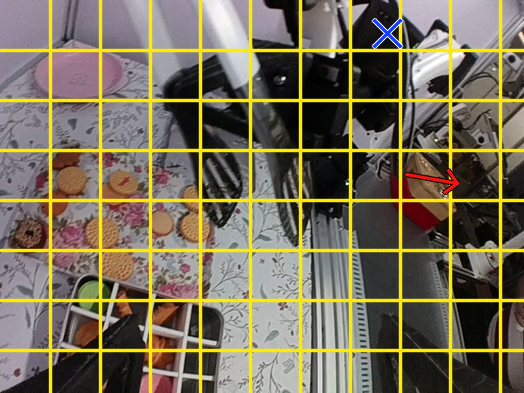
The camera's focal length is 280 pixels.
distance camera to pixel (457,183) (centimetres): 359.3
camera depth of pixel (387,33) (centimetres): 17.6
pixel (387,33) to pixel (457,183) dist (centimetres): 453.0
